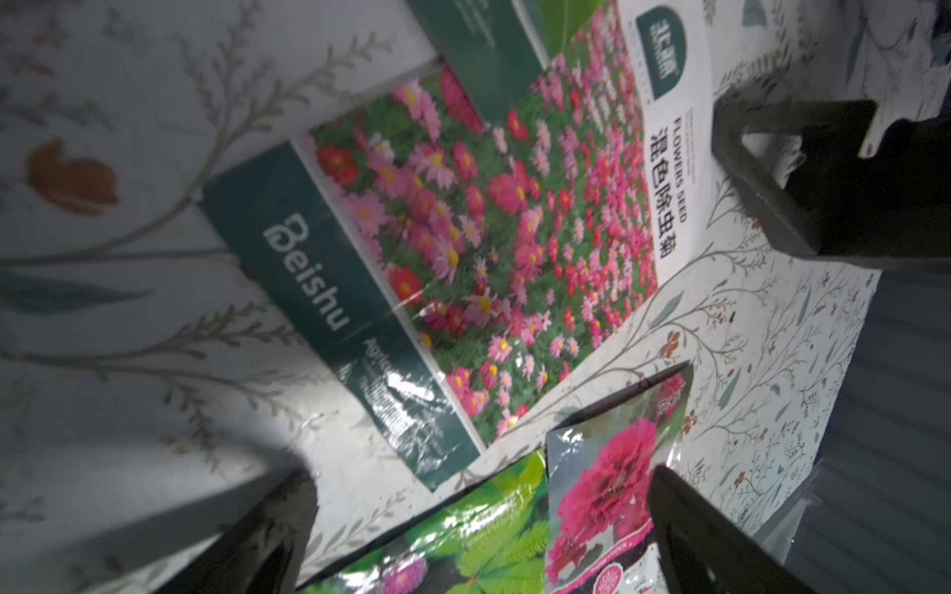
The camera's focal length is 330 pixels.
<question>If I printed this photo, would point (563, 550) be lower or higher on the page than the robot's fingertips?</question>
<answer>lower</answer>
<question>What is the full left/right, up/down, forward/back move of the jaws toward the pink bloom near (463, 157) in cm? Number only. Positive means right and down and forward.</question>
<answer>-0.3, -7.8, +3.8</answer>
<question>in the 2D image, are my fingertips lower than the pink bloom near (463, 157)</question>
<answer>yes</answer>
